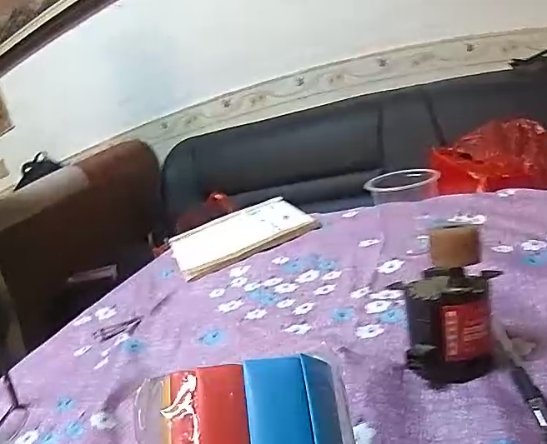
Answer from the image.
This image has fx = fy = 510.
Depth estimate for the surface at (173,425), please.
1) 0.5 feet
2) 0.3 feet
2)
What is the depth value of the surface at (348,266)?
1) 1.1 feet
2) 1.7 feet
2)
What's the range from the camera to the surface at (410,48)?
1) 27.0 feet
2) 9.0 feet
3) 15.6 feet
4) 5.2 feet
4)
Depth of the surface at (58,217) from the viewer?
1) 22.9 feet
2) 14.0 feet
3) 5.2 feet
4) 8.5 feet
3)
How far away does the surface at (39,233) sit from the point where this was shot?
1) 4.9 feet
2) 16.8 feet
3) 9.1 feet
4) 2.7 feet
1)
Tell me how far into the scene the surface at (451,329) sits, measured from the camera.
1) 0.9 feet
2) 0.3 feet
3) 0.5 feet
1)
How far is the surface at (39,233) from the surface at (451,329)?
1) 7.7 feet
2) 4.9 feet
2)
